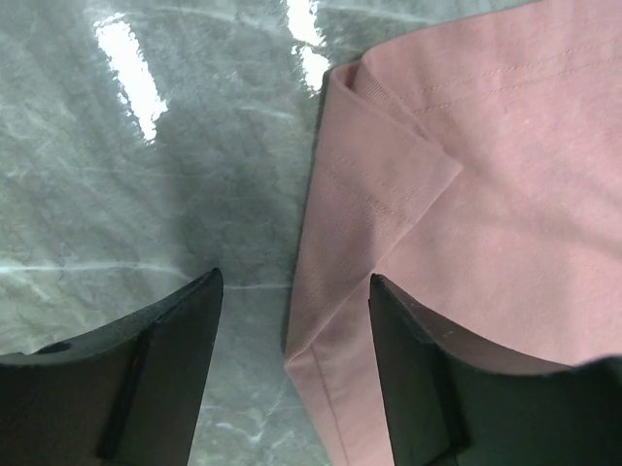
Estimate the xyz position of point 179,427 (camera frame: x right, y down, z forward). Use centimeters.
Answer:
(-3.6, 5.3, 10.3)

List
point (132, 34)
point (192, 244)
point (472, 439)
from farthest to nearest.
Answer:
point (192, 244) > point (132, 34) > point (472, 439)

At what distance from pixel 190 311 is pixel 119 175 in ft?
0.186

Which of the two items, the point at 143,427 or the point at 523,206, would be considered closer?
the point at 143,427

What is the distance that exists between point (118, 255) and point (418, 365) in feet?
0.375

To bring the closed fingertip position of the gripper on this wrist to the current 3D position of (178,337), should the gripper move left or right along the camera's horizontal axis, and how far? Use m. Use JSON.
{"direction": "left", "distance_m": 0.029}

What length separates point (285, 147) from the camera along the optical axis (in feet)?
0.444

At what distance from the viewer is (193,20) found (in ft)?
0.380

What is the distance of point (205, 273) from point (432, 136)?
0.334ft

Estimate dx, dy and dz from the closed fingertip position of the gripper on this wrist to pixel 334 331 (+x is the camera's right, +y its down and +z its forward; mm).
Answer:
(17, 26, 22)

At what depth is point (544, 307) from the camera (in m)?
0.184

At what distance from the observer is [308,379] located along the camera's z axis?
18.0 cm

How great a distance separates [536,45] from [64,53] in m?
0.157

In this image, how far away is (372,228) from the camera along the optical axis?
146 millimetres

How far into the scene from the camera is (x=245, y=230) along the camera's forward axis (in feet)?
0.477

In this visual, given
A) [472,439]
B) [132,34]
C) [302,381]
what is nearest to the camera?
[472,439]

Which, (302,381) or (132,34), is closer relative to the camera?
(132,34)

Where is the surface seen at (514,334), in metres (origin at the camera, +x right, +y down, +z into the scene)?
(0.102, 0.050, 0.189)

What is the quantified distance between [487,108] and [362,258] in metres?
0.073

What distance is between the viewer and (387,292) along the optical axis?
0.120 meters

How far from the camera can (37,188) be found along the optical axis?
12.8 cm

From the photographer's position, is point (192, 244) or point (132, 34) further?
point (192, 244)

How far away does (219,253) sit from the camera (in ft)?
0.485

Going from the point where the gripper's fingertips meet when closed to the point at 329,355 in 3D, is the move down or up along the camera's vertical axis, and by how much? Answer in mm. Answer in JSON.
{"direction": "down", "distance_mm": 38}

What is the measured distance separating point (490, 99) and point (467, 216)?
46 mm

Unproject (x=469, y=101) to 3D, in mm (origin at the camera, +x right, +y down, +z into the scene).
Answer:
(59, -49, 138)

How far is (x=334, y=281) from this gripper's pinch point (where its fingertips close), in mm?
18
